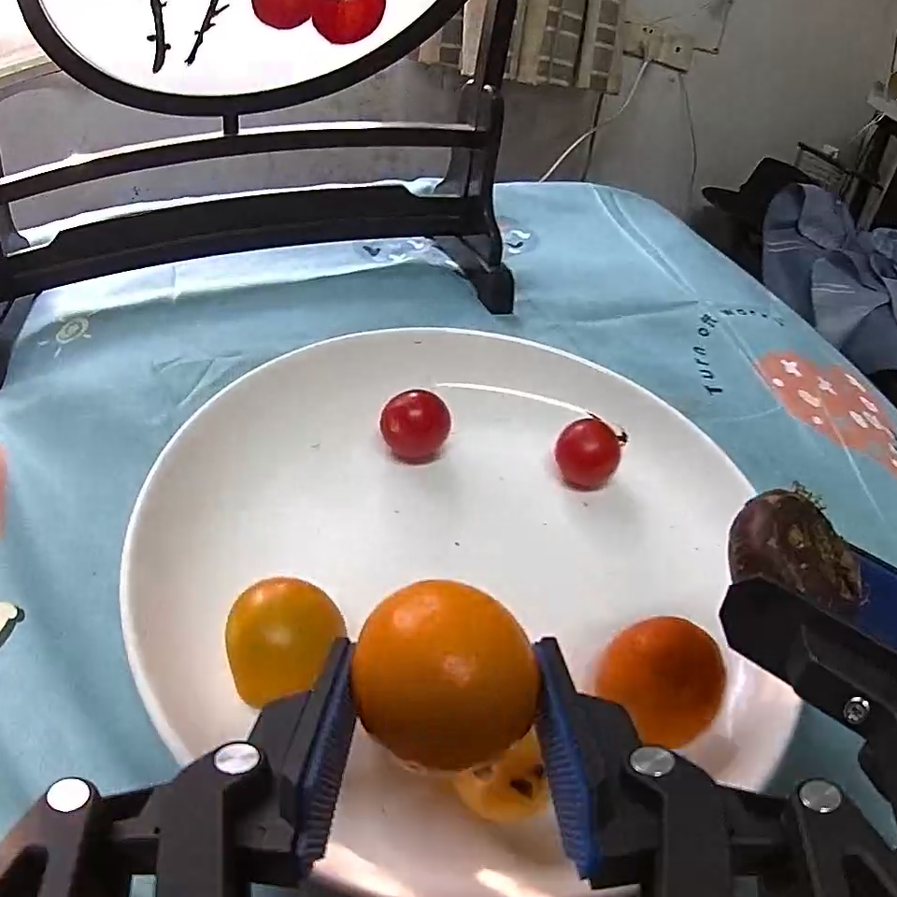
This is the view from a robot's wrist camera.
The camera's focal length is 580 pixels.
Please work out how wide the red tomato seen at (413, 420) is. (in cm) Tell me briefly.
roughly 3 cm

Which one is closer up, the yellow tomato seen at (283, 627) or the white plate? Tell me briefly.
That's the yellow tomato.

